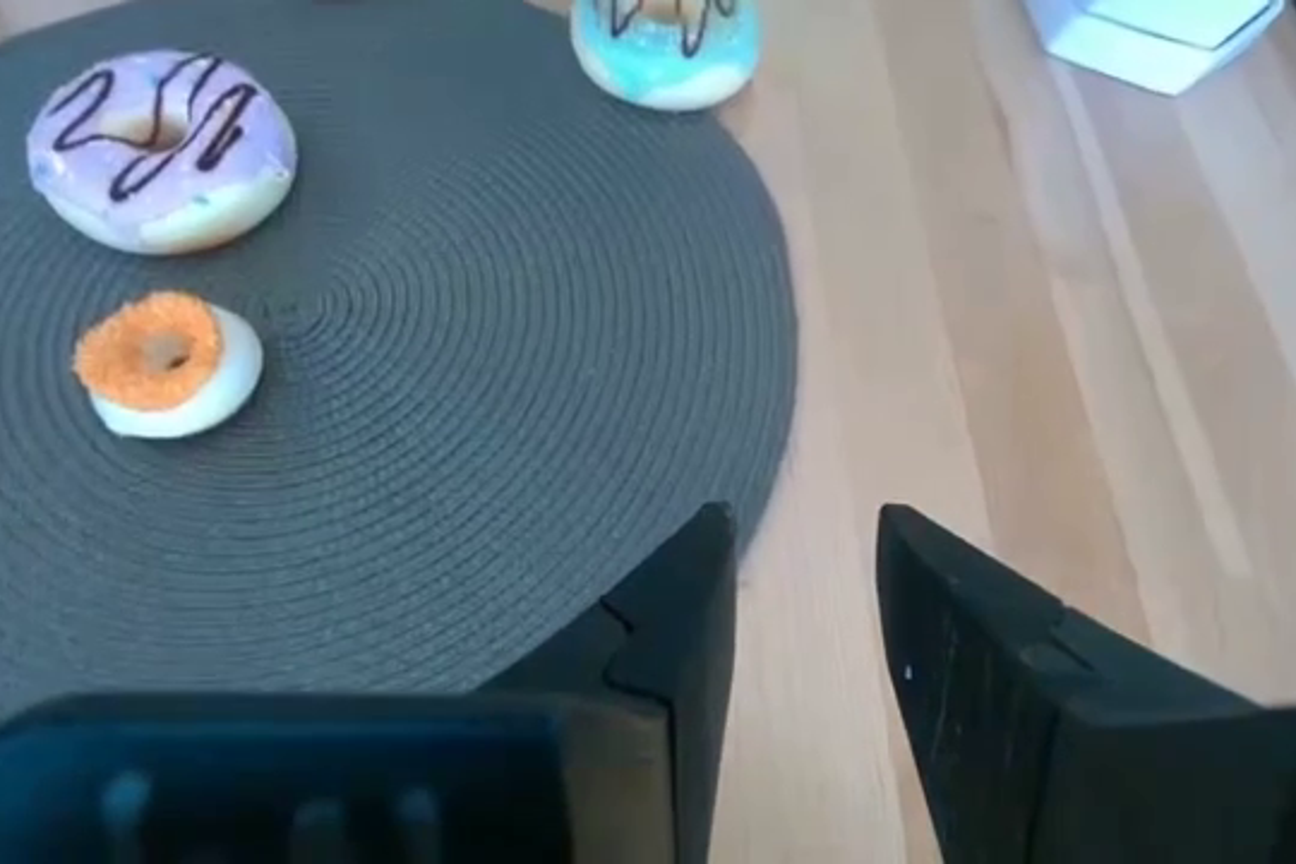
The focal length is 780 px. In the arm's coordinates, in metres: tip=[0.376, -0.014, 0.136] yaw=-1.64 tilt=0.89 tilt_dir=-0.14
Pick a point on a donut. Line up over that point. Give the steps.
Donut: at (162, 142)
Going straight down, the gripper lands at: (728, 737)
Gap right in the image ≈ -0.208 m
Gap up in the image ≈ 0.189 m
Image right, in the arm's axes = (cos(yaw), sin(yaw)) = (cos(-1.64), sin(-1.64)) = (-0.069, -0.998)
Image up, in the arm's axes = (-sin(yaw), cos(yaw)) = (0.998, -0.069)
Move = gap right × image right + gap up × image up = -0.208 × (-0.069, -0.998) + 0.189 × (0.998, -0.069) = (0.203, 0.195) m
Goal = tip + move = (0.376, -0.014) + (0.203, 0.195) = (0.579, 0.181) m
Length of the move = √(0.203² + 0.195²) = 0.281 m
Lined up before moving (within 0.02 m)? 0.281 ≥ 0.02, so no
